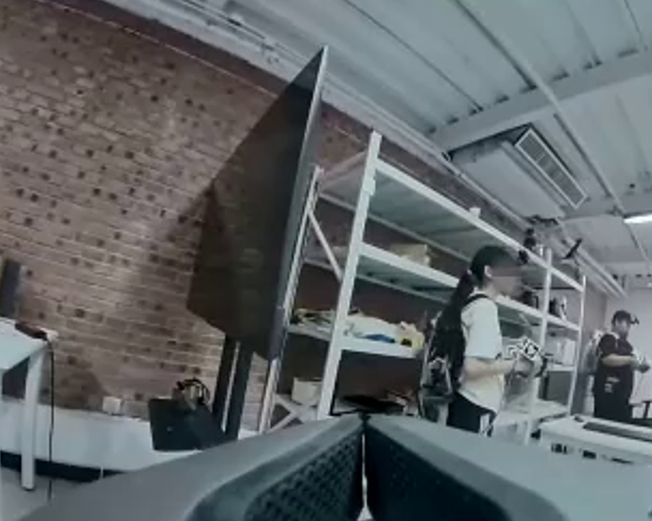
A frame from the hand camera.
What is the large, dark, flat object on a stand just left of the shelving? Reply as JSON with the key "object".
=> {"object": "large screen"}
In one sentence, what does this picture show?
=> It shows a workshop-like room seen from a gripper's camera, with a brick wall, a big screen, metal shelves and two people standing on the right.
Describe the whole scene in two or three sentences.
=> The view is tilted and shows an indoor workspace with a brick wall, a large dark screen on a stand and white metal shelving holding assorted items. Two people stand on the right side, one nearer with a long ponytail and a backpack, and one farther back in dark clothes and a cap. The dark gripper jaws fill the bottom of the view.
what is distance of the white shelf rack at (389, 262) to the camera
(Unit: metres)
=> Roughly 1.49 m.
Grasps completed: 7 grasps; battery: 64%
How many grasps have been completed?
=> 7 grasps have been completed.
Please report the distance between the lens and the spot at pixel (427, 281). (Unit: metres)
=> Looks like 1.82 m.
